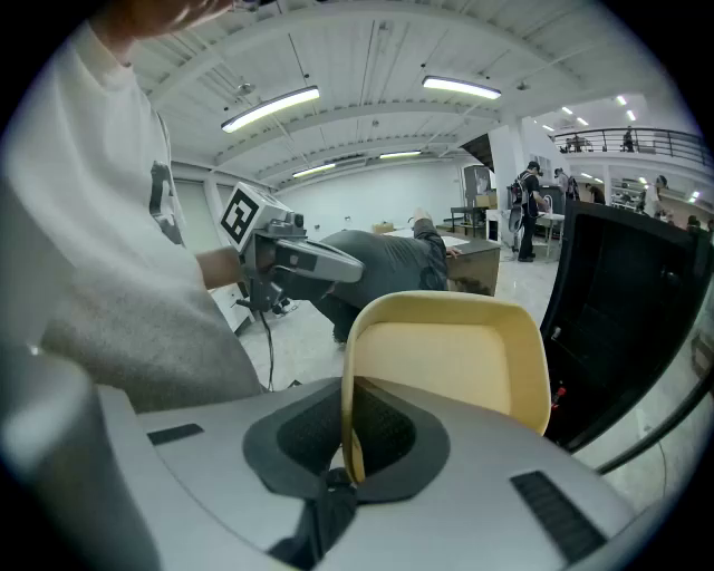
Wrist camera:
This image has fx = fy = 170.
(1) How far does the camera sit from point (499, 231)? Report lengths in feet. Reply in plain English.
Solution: The distance from the camera to point (499, 231) is 9.2 ft.
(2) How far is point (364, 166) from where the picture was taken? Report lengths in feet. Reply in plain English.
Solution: In this image, the depth of point (364, 166) is roughly 14.2 ft.
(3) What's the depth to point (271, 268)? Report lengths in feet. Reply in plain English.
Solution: Along the camera's viewing axis, point (271, 268) is 0.7 ft out.
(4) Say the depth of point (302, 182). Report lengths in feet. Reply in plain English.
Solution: From where the picture was taken, point (302, 182) is about 14.6 ft away.
